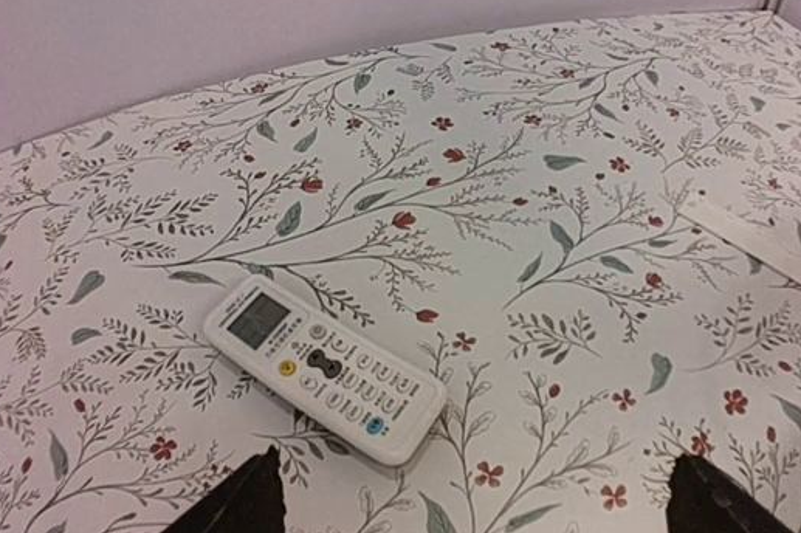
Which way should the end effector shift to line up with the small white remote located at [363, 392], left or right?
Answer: left
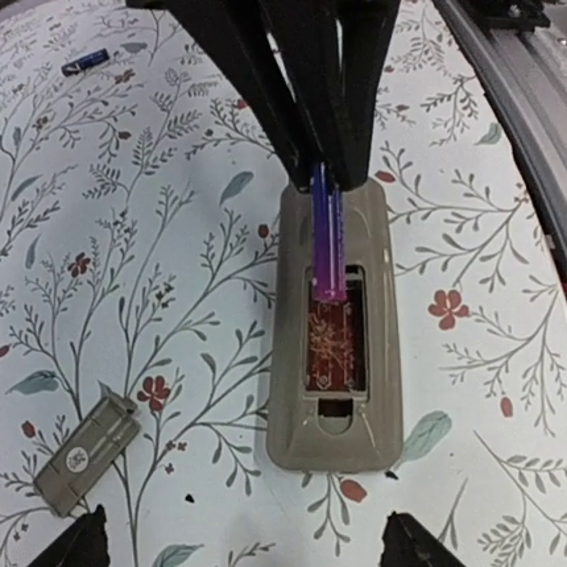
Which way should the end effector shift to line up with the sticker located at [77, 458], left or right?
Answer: left
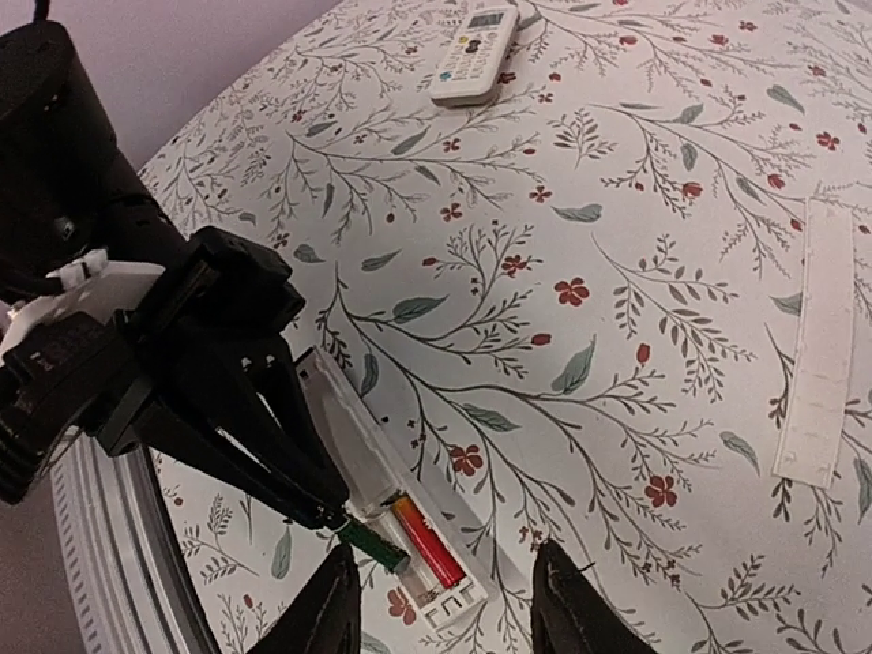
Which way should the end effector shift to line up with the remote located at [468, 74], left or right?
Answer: right
